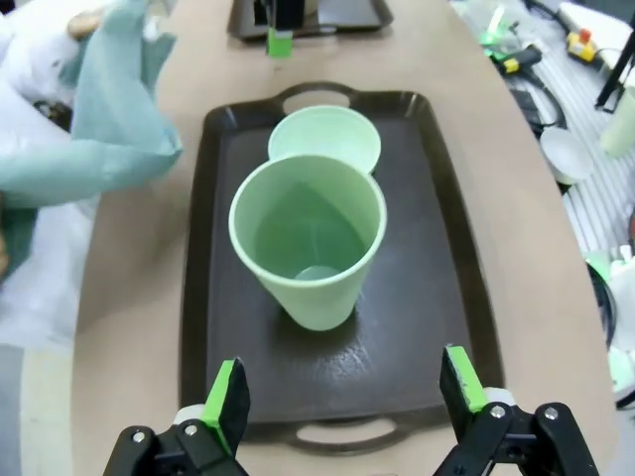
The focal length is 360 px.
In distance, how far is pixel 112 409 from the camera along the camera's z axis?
0.982 ft

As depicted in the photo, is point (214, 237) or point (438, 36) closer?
point (214, 237)

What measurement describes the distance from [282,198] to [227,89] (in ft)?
1.092

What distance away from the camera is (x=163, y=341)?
332 millimetres

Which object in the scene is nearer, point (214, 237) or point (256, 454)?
point (256, 454)

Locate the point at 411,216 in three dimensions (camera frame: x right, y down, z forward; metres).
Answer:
(0.101, -0.029, 0.378)

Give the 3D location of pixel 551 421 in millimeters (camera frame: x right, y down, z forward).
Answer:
(65, 49, 76)

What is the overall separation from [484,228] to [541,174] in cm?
13.4

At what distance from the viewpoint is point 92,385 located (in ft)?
1.017

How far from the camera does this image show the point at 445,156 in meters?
0.381

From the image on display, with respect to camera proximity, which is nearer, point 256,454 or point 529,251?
point 256,454

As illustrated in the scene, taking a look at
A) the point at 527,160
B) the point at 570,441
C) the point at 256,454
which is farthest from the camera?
the point at 527,160

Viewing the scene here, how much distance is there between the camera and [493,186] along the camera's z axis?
0.396 meters

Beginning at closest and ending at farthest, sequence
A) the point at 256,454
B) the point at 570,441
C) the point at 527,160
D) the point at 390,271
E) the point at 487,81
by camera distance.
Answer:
the point at 570,441
the point at 256,454
the point at 390,271
the point at 527,160
the point at 487,81

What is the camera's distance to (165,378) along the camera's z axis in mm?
315

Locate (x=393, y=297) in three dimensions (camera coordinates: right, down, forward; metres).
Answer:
(0.073, 0.052, 0.339)

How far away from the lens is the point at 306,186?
0.791 ft

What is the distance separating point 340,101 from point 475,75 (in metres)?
0.230

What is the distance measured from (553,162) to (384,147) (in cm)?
32.8

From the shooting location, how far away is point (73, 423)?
289 millimetres

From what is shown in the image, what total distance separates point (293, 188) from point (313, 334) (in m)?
0.150

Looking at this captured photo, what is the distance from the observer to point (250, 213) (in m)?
0.223

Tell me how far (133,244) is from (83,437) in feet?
0.751
